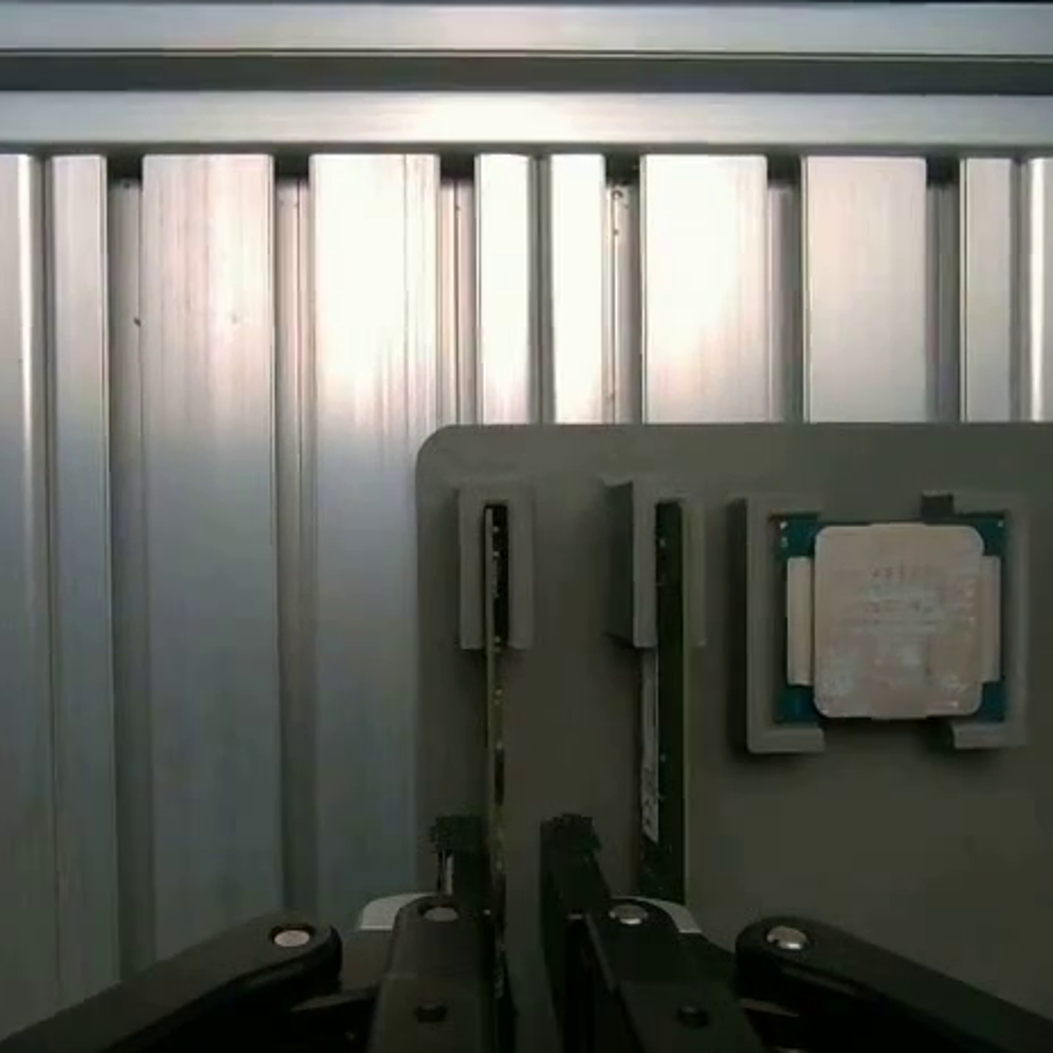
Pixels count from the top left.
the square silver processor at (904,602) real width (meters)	0.043
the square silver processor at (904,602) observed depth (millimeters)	196
